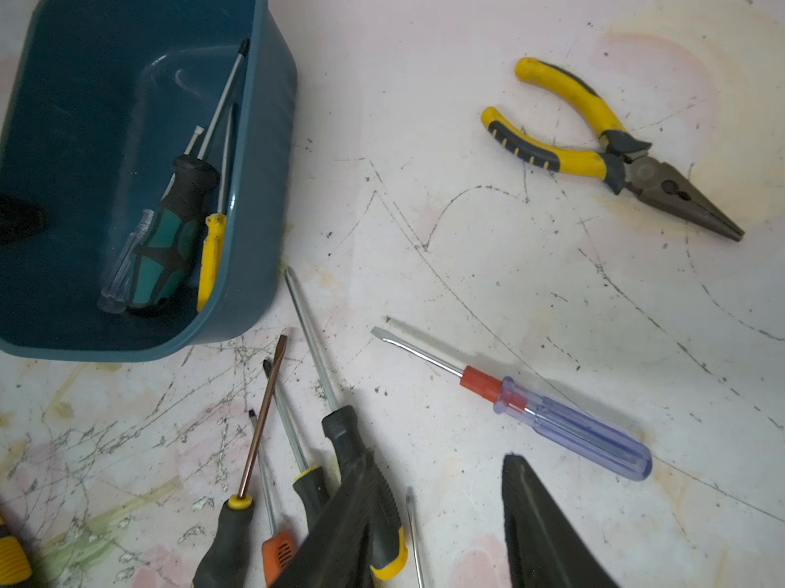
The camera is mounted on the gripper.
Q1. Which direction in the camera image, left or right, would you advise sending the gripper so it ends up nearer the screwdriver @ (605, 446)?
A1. Right

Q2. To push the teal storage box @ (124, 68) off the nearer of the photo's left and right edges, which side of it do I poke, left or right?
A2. Right

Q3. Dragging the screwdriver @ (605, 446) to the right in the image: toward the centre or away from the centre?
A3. Away from the centre

